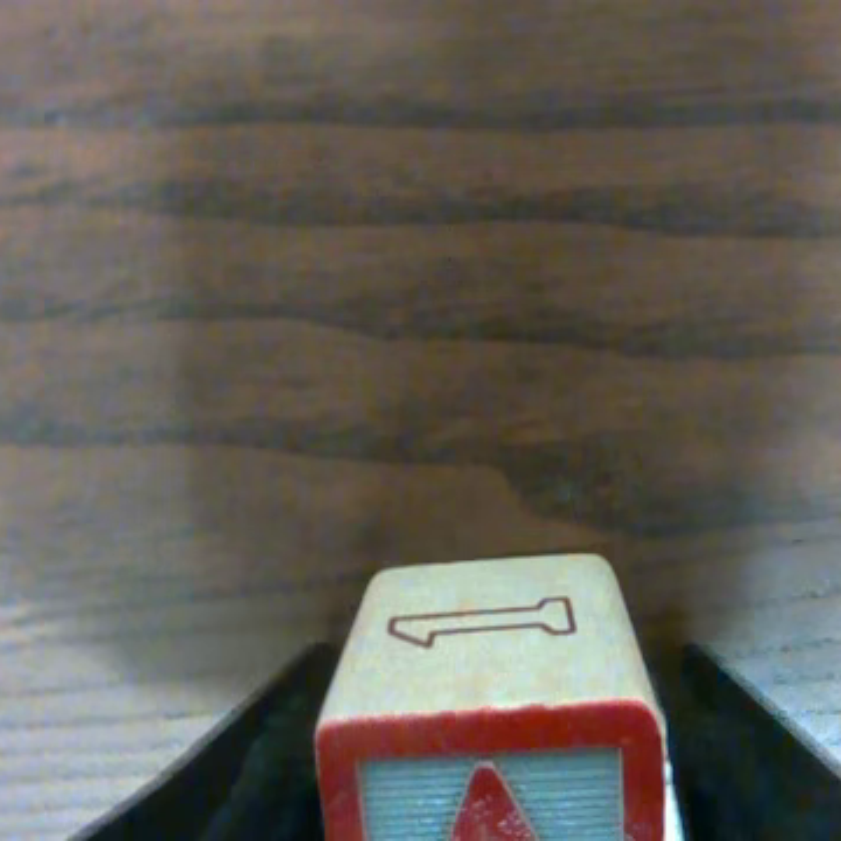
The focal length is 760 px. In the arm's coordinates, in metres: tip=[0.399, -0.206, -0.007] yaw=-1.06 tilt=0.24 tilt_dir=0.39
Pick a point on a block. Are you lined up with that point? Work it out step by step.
Block: at (489, 725)
Where the gripper would land: (490, 689)
Error right in the picture ≈ -0.001 m
Error up in the picture ≈ 0.014 m (measured in the arm's xy plane; from this camera angle, the point appears below the landing spot)
Picture right, in the arm's axes = (cos(yaw), sin(yaw)) = (cos(-1.06), sin(-1.06)) = (0.489, -0.872)
Picture up, in the arm's axes = (-sin(yaw), cos(yaw)) = (0.872, 0.489)
Move = error right * picture right + error up * picture up = -0.001 * (0.489, -0.872) + 0.014 * (0.872, 0.489) = (0.012, 0.008) m
New position = tip + move = (0.399, -0.206) + (0.012, 0.008) = (0.411, -0.198) m
Distance to move = sqrt(0.012^2 + 0.008^2) = 0.014 m
Lined up (within 0.02 m)? 0.014 < 0.02, so yes
